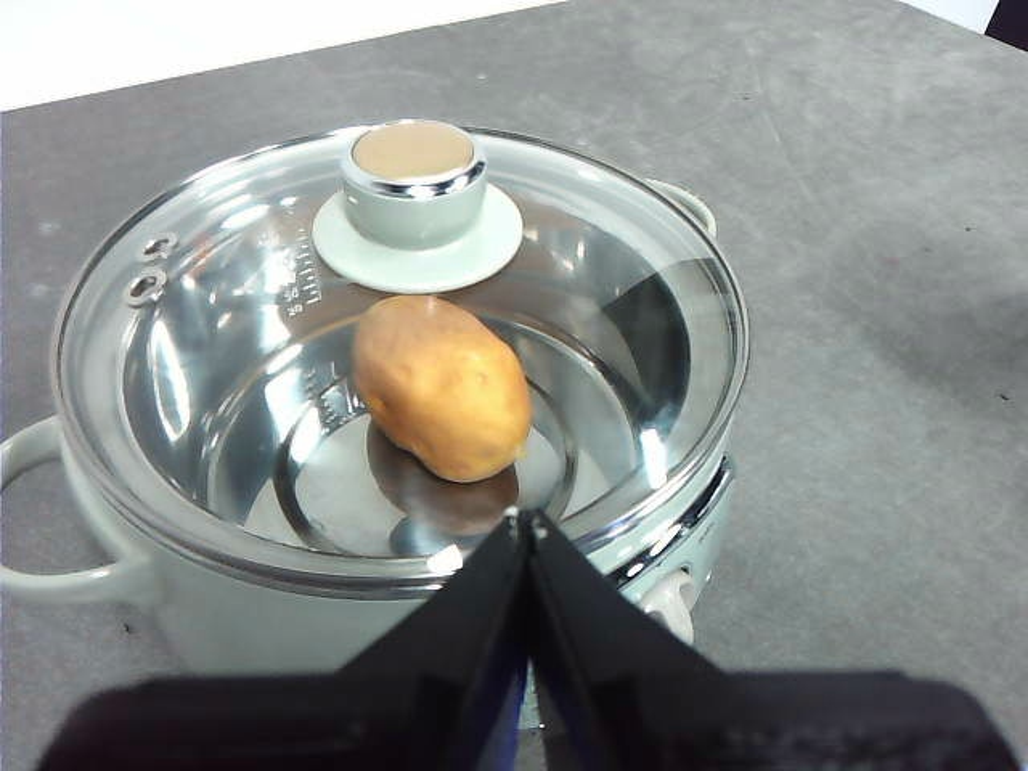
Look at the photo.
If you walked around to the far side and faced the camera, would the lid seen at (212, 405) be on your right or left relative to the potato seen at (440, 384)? Right.
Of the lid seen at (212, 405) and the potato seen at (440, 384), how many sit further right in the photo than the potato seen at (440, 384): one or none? None.
